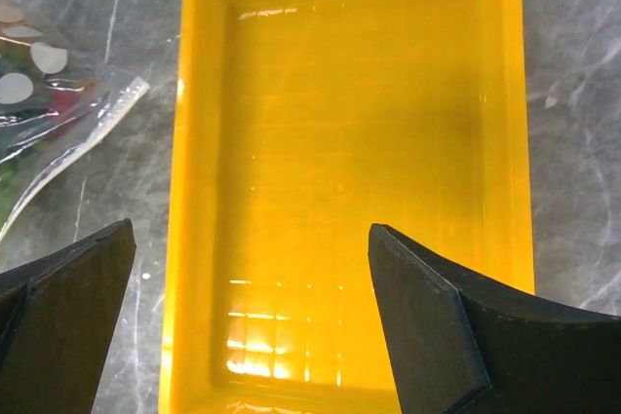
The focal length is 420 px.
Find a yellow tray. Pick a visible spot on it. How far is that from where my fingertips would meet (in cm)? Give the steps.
Where the fingertips would meet: at (251, 231), depth ≈ 14.9 cm
Yellow tray: at (350, 126), depth ≈ 35.6 cm
Forward = object depth - fingertip depth = 35.6 - 14.9 = 20.7 cm
Right of the fingertips ≈ 7.5 cm
Down from the fingertips ≈ -6.3 cm
Total distance = sqrt(forward^2 + right^2 + down^2) = sqrt(20.7^2 + 7.5^2 + (-6.3)^2) = 22.9 cm
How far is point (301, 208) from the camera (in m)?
0.36
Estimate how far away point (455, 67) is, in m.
0.34
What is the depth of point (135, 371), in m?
0.38
